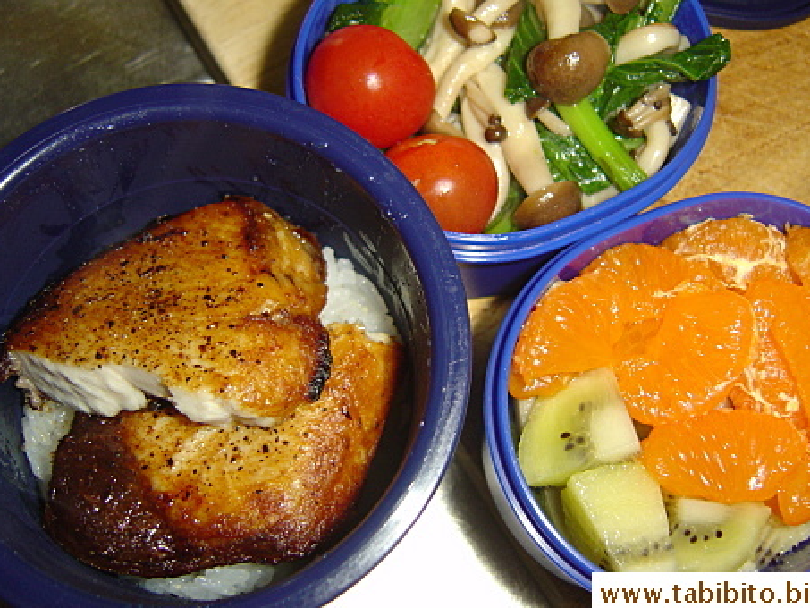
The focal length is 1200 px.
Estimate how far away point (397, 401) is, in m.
0.27
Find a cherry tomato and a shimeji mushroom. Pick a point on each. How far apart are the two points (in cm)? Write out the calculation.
Cherry tomato: pixel (371, 83), depth ≈ 31.2 cm
Shimeji mushroom: pixel (515, 133), depth ≈ 33.2 cm
Gap across the image ≈ 4.1 cm
Depth gap = 33.2 - 31.2 = 2.0 cm
Straight-line distance = sqrt(gap across the image^2 + depth gap^2) = sqrt(4.1^2 + 2.0^2) = 4.6 cm
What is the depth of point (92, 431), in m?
0.26
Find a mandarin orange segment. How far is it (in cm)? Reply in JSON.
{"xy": [725, 455], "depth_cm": 28.2}
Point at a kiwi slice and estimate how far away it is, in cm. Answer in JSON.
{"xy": [576, 430], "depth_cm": 28.6}
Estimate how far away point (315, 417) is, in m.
0.26
